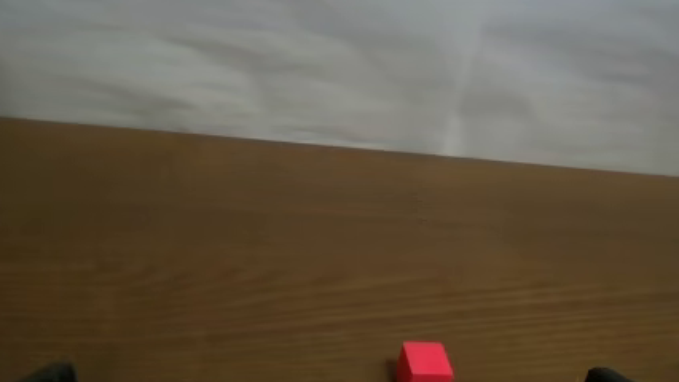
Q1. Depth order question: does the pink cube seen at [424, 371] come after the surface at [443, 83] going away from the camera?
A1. No.

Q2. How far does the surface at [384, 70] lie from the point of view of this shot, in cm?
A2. 63.3

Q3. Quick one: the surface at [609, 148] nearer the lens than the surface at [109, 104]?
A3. No.

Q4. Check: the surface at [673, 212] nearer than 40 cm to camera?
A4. No.

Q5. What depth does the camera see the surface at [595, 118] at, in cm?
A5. 70.5

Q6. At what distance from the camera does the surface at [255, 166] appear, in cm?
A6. 58.1

